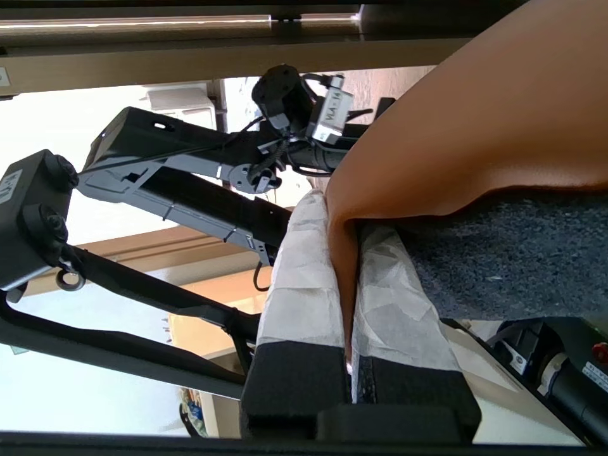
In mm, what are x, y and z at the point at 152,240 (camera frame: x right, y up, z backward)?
(-527, -45, -1403)

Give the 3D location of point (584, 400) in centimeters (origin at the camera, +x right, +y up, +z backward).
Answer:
(38.8, -23.8, -56.2)

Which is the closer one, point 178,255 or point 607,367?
point 607,367

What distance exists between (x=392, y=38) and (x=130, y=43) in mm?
398

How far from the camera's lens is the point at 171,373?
0.714 ft

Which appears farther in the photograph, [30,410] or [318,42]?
[30,410]

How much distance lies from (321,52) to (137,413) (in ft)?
4.86

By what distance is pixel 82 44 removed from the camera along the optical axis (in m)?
0.51

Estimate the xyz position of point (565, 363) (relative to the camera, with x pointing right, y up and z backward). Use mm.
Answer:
(383, -199, -596)

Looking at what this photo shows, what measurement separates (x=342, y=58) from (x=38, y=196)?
0.55 m

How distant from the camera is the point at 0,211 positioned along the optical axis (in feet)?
0.54

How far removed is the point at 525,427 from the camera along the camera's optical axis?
373 mm

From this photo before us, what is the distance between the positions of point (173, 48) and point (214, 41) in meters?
0.08

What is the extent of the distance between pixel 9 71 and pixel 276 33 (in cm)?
36.1

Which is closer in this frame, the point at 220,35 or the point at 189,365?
the point at 189,365

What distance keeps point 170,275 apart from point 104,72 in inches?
39.32

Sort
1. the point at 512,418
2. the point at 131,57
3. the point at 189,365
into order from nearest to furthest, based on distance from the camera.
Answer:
1. the point at 189,365
2. the point at 512,418
3. the point at 131,57

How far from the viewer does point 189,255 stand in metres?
1.41

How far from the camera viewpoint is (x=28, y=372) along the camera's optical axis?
1.35 m

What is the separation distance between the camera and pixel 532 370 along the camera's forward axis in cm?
65.0

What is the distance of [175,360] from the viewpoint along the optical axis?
221 millimetres

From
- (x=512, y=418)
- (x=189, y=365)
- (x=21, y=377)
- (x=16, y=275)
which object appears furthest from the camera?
(x=21, y=377)

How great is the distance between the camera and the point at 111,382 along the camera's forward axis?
57.41 inches
